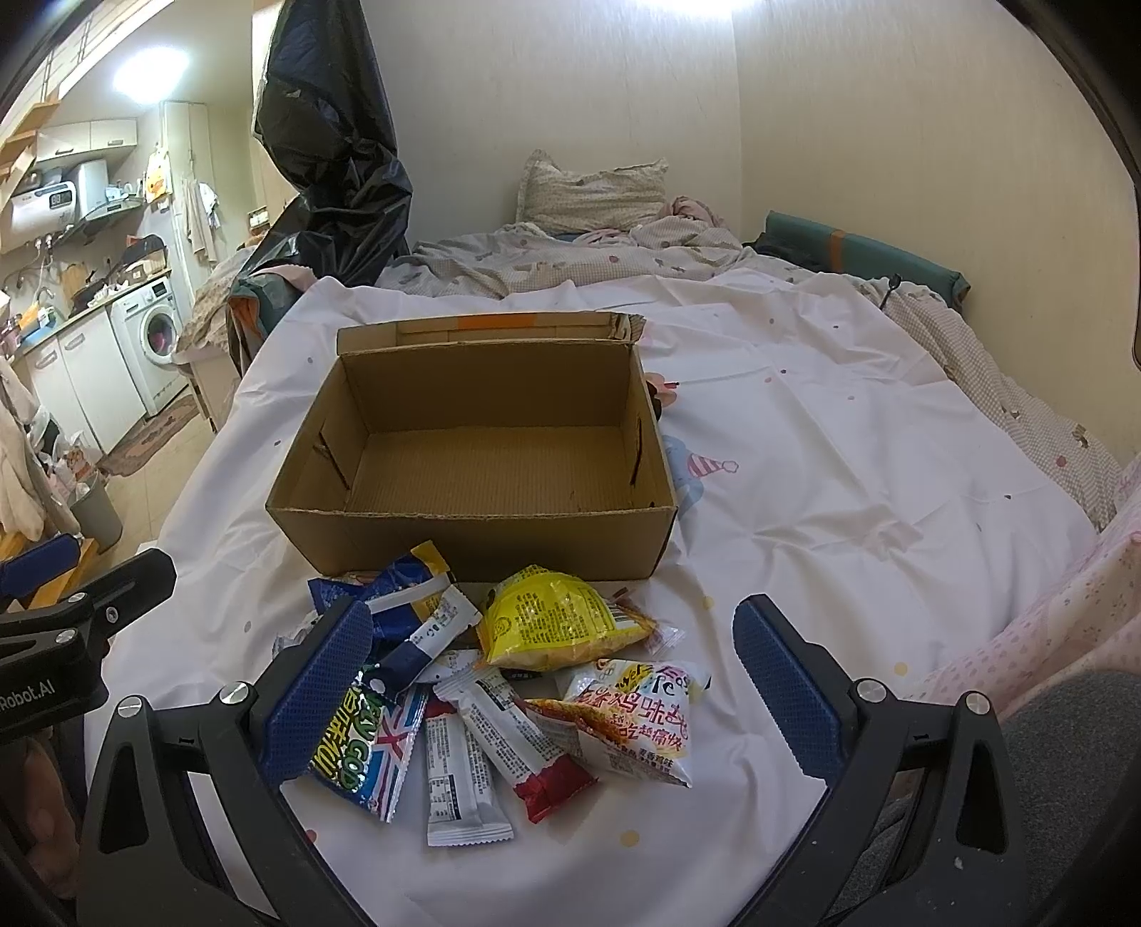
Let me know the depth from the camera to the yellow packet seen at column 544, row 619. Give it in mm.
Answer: ~246 millimeters.
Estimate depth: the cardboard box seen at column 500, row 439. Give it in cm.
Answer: ~44.0 centimeters.
